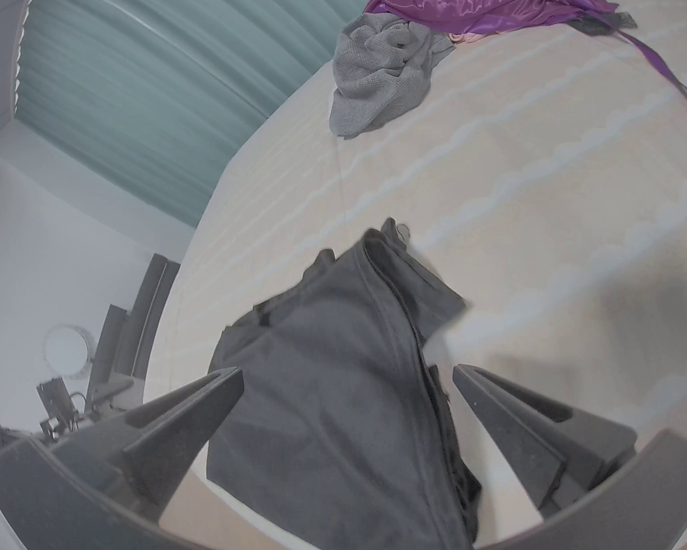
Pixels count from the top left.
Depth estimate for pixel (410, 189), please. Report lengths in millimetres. About 196 millimetres
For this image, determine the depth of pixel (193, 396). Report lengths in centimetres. About 6.5 centimetres
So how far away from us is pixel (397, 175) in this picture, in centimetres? About 21.3 centimetres
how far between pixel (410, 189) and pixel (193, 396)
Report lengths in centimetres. About 20.8 centimetres
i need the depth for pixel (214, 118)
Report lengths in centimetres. About 129.6 centimetres
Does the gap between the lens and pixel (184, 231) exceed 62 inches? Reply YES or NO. YES
